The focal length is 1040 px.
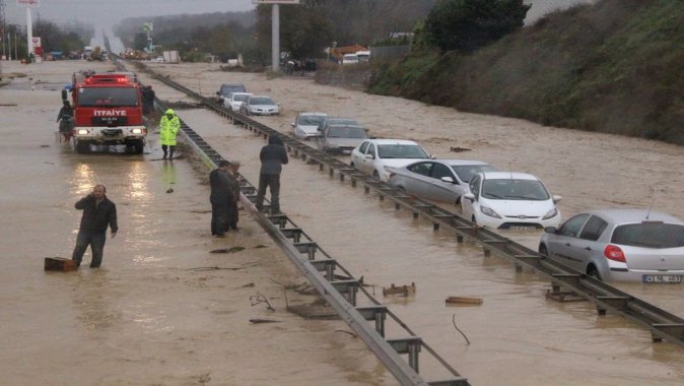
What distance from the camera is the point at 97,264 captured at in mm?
16609

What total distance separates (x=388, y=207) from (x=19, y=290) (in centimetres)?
1089

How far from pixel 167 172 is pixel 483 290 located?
17.8m

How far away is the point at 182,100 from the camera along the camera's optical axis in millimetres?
70938

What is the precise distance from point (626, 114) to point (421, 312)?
3577 cm

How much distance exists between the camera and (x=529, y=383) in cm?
1062

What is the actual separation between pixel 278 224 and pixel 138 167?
1497cm

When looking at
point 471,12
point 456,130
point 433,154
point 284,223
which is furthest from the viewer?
point 471,12

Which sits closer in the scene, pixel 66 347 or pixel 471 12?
pixel 66 347

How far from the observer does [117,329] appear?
12852 mm

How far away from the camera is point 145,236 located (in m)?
20.2

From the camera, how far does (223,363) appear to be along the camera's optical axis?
11.2m

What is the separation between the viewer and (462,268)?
56.4 ft

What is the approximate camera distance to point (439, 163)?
25.1 m

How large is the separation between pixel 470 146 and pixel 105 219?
2802 centimetres

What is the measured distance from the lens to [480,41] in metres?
70.5

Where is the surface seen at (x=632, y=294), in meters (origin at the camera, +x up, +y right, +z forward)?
(-1.42, 4.09, 14.62)

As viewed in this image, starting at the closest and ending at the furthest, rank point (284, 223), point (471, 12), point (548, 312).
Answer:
point (548, 312) → point (284, 223) → point (471, 12)

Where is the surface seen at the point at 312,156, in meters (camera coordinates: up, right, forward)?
(1.20, -1.00, 34.59)

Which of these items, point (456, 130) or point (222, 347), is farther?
point (456, 130)

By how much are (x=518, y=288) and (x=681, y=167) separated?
2177 centimetres

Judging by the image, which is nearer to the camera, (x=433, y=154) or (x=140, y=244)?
(x=140, y=244)

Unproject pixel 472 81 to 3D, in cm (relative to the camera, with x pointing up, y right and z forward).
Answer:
(702, 824, 6569)
